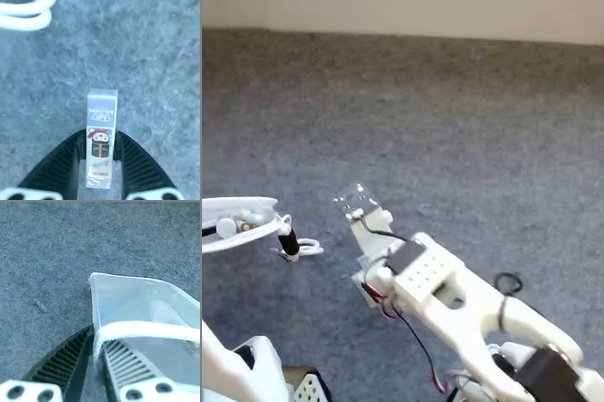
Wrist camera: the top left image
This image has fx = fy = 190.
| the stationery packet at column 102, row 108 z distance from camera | 4.1in. |
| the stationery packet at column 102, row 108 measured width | 0.7in. |
